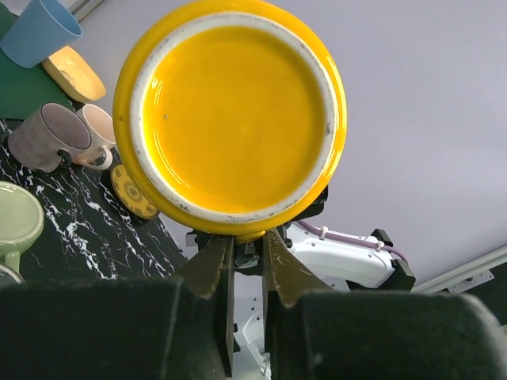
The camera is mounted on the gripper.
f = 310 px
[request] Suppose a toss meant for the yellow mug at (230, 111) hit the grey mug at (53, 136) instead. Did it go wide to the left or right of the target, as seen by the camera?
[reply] Left
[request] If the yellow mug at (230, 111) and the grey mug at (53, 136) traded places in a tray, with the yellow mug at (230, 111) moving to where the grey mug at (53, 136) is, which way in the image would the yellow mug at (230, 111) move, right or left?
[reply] Left
